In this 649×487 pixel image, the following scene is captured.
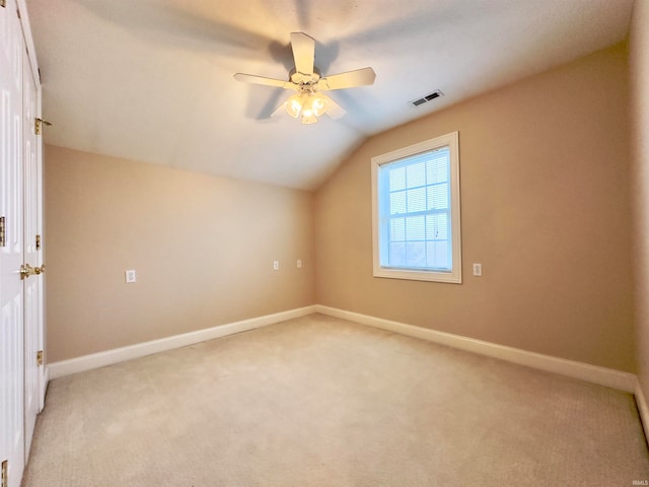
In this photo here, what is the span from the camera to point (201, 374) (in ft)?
7.68

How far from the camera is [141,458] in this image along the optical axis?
1412 millimetres

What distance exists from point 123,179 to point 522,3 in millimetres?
3473

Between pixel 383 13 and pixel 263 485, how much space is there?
2.66m

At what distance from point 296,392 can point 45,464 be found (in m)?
1.36

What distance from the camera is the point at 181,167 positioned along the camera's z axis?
10.0ft

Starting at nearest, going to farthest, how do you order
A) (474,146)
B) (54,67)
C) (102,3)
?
1. (102,3)
2. (54,67)
3. (474,146)

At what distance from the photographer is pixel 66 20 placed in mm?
1657

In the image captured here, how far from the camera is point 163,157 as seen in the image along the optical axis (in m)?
2.86

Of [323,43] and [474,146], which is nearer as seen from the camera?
[323,43]

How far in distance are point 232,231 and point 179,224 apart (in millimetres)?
624

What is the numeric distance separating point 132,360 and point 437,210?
3.49 metres

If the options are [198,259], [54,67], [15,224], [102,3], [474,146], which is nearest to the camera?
[15,224]

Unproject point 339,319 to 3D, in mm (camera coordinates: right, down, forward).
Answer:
(215, 1106, 4004)

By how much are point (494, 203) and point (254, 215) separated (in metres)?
2.80

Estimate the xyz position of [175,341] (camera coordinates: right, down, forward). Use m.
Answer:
(-1.62, 1.07, 2.99)

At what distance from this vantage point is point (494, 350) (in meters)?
2.57

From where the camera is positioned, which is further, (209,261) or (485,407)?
(209,261)

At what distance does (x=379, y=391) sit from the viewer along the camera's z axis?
2.04 m

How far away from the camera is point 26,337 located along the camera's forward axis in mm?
1477

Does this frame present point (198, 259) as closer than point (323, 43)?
No

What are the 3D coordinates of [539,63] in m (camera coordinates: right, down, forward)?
(1.73, -1.44, 2.19)

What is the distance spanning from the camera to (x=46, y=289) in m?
2.33
